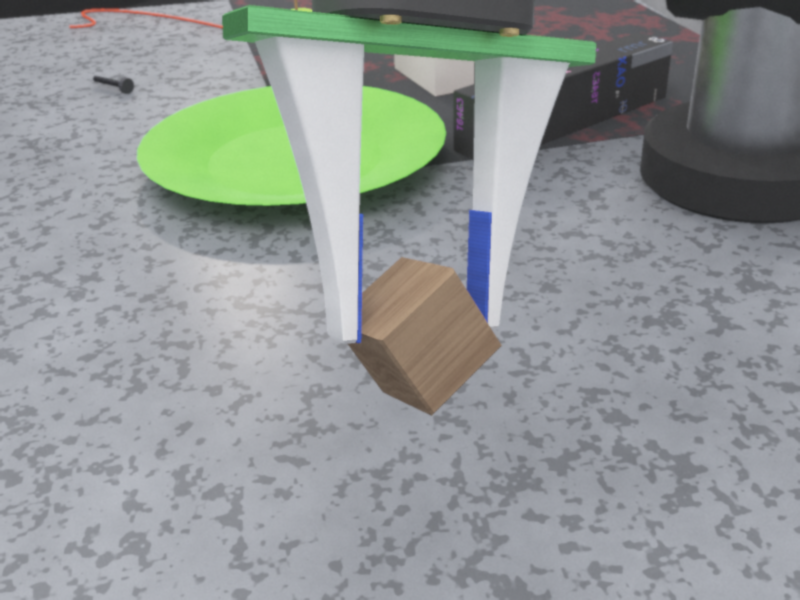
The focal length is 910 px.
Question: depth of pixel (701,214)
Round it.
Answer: 58 cm

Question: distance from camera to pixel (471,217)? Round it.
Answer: 25 cm

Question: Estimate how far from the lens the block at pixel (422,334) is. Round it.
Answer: 23 cm

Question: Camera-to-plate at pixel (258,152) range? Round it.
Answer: 67 cm

